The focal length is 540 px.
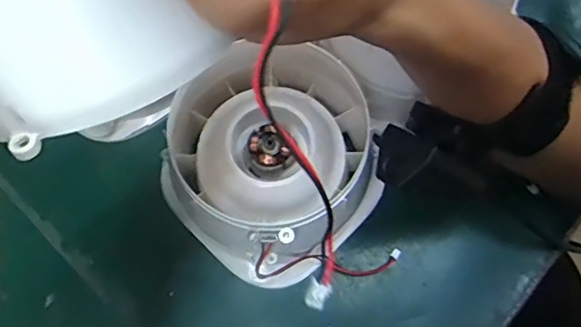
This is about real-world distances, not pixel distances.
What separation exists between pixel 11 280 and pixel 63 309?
0.043 metres

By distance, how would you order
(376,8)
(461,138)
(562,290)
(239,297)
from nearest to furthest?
(376,8), (461,138), (239,297), (562,290)

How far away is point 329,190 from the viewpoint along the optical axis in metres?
0.346

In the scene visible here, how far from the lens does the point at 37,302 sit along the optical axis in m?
0.373

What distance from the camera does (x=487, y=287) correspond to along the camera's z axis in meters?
0.370

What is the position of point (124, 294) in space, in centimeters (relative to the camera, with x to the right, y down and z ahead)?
(-11.3, 8.9, 37.0)

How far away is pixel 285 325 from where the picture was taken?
0.360 meters

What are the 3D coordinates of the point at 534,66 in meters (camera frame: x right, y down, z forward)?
(0.110, -0.044, 0.244)

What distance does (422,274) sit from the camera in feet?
1.225

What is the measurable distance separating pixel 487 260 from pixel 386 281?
7.2 centimetres

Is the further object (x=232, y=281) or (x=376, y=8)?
(x=232, y=281)

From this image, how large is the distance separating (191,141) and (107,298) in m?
0.122

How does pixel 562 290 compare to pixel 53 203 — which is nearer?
pixel 53 203

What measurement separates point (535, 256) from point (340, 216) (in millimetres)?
141

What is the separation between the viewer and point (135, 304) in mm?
366

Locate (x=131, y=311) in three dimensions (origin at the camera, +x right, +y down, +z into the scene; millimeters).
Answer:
(-107, 99, 365)

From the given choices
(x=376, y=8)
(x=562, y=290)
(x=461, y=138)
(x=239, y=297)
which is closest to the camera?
(x=376, y=8)

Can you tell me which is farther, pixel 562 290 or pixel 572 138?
pixel 562 290

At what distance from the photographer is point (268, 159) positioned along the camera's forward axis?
1.083 feet

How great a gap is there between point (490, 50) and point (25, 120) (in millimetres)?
170

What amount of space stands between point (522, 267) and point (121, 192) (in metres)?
0.285

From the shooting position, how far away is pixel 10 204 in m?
0.385

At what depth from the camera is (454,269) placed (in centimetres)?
37.4
